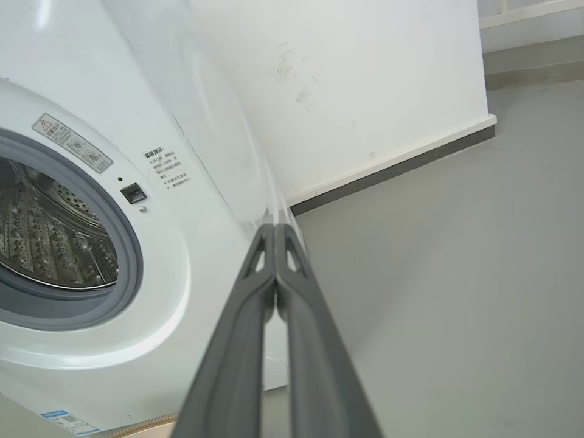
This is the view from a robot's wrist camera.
camera-to-spot at [274, 415] distance: 53.2 centimeters.
depth to the spot at [230, 127]: 54.4 centimeters.
measured depth of the spot at [468, 29]: 82.7 centimeters.
sensor-to-spot at [488, 168] distance: 87.7 centimeters.
nearer of the spot at [350, 308] and the spot at [100, 303]: The spot at [100, 303].
the spot at [564, 90] distance from viewpoint: 101.3 centimeters.
